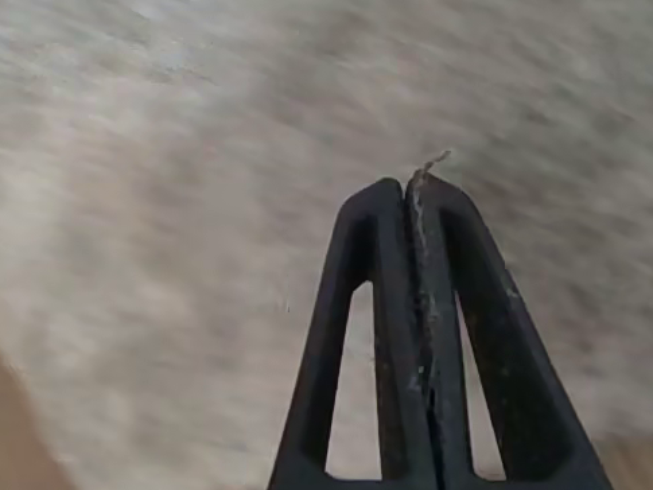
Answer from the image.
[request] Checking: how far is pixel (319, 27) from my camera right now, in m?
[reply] 0.137 meters
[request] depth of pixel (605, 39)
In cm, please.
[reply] 11.1 centimeters
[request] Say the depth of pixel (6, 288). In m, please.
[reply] 0.237 meters
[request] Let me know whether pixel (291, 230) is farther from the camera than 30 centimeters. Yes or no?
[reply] no
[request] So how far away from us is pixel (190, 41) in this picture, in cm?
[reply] 15.5 centimeters
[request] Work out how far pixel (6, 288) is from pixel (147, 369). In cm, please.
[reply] 5.3 centimeters
